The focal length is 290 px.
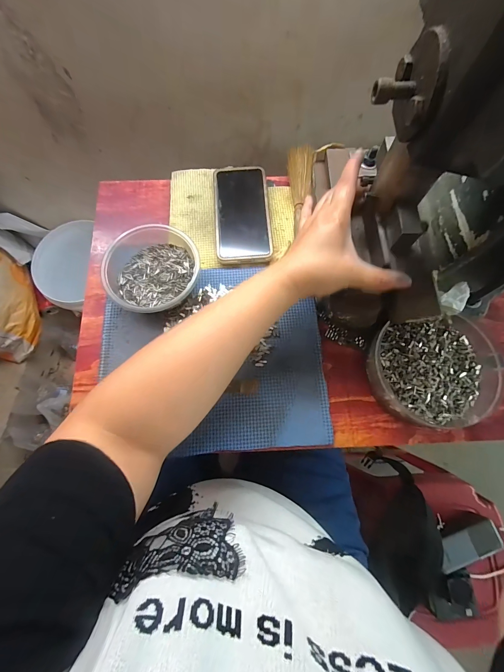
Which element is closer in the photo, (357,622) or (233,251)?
(357,622)

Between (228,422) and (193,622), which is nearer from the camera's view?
(193,622)

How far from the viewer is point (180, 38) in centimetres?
41.9

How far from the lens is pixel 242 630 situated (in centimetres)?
16.9

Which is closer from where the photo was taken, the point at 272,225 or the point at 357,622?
the point at 357,622

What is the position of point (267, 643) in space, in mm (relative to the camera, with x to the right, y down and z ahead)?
(9, 179, 167)

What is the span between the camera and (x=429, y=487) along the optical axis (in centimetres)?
66.7

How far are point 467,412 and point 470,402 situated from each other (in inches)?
0.48

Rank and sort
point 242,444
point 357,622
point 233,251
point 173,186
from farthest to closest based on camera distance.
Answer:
point 173,186 > point 233,251 > point 242,444 > point 357,622

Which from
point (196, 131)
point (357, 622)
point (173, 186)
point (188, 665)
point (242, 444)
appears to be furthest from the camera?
point (196, 131)

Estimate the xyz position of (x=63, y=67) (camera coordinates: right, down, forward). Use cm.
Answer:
(-31.5, -45.0, 48.0)

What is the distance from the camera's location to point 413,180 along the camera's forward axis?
9.44 inches

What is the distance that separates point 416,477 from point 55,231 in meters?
1.213

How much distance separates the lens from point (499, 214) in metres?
0.260

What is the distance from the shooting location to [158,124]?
0.556 metres

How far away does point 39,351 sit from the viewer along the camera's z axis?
92.8 cm

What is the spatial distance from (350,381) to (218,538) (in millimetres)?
229

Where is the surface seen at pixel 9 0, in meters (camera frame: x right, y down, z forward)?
(-0.347, -0.480, 0.410)

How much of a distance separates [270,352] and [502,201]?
0.870 ft

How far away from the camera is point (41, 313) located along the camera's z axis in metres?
0.888

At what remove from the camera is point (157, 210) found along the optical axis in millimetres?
431

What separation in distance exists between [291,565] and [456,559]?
0.511 m

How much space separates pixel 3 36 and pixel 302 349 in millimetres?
651
